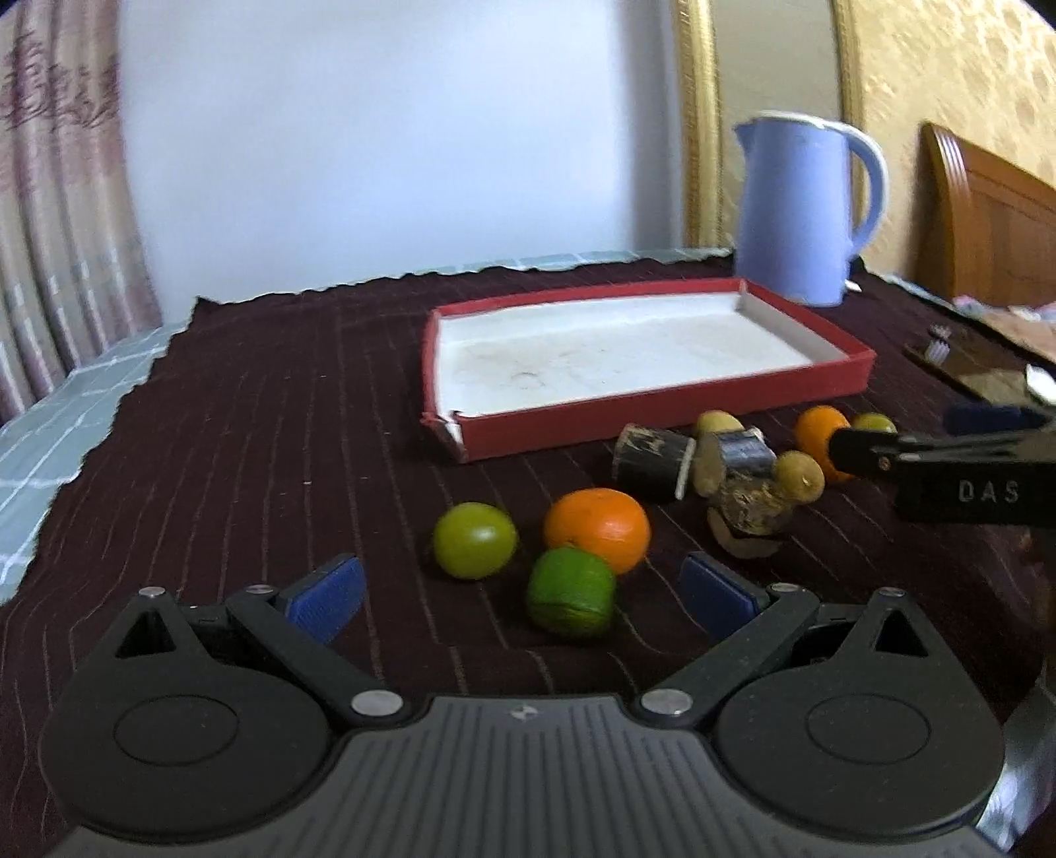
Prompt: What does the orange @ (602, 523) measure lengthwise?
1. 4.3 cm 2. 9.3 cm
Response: 1

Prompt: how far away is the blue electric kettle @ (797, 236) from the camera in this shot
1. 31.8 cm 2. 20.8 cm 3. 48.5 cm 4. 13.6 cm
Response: 3

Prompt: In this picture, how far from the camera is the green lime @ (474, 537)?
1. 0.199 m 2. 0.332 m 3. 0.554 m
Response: 1

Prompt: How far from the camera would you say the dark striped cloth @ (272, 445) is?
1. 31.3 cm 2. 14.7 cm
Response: 1

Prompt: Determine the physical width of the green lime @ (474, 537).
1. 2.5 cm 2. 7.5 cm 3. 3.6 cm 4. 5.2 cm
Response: 3

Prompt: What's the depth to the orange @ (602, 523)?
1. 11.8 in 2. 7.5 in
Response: 2

